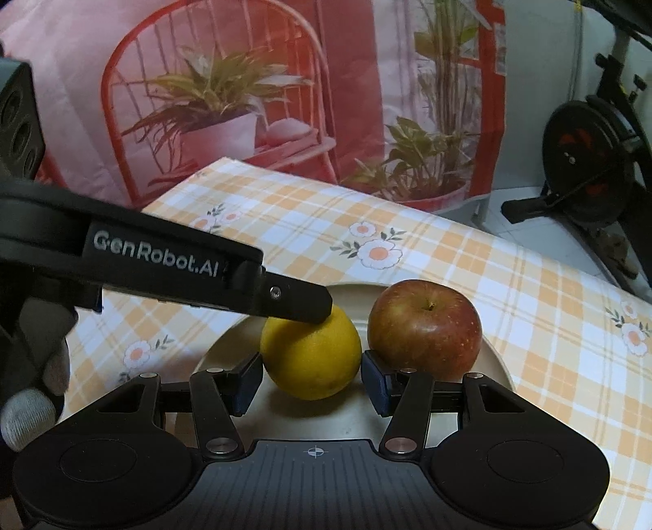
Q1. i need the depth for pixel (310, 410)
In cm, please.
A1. 17.6 cm.

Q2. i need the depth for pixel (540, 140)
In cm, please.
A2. 93.7 cm.

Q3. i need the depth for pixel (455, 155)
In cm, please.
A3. 66.1 cm.

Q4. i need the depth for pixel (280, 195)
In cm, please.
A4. 36.5 cm.

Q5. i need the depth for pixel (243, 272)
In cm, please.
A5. 8.3 cm.

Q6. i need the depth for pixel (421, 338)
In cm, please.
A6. 14.2 cm.

